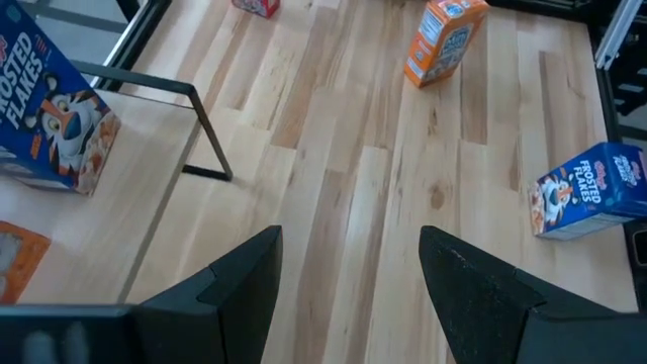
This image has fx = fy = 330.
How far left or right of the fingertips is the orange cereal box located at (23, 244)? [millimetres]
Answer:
213 millimetres to the left
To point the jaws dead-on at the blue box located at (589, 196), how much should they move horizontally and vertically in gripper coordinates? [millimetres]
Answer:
268 millimetres to the right / 73 millimetres down
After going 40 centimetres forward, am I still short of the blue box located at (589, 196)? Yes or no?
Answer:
no
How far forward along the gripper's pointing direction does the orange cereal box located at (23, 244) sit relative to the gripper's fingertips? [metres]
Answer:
0.094 metres
